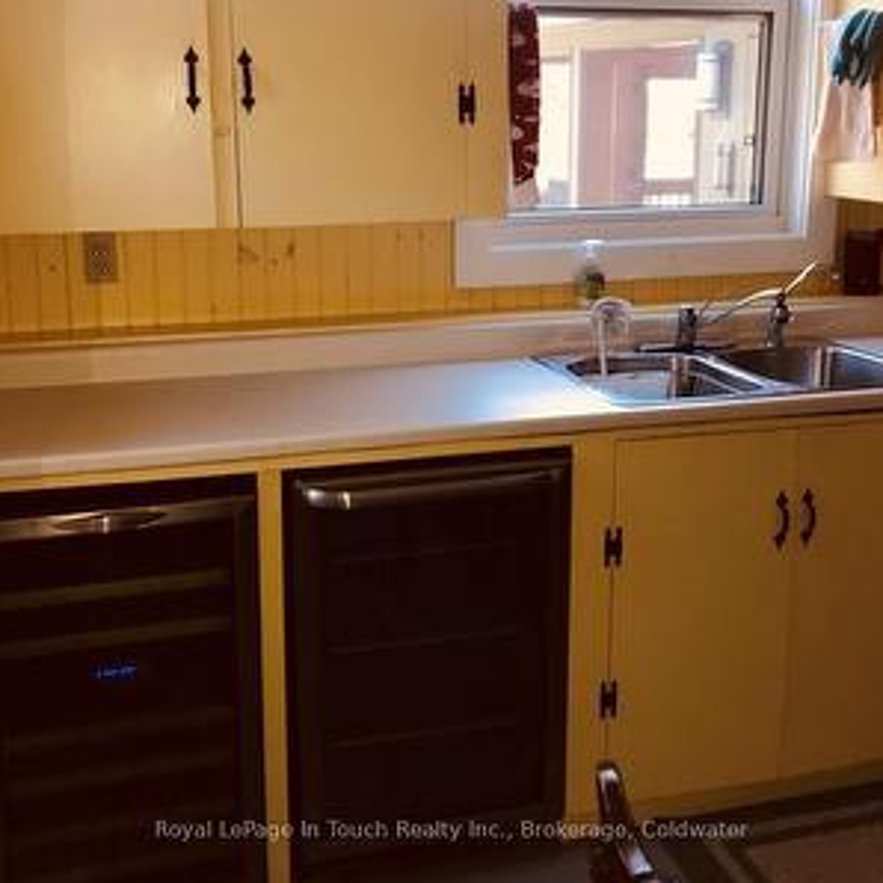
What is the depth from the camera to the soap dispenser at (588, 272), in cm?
290.6
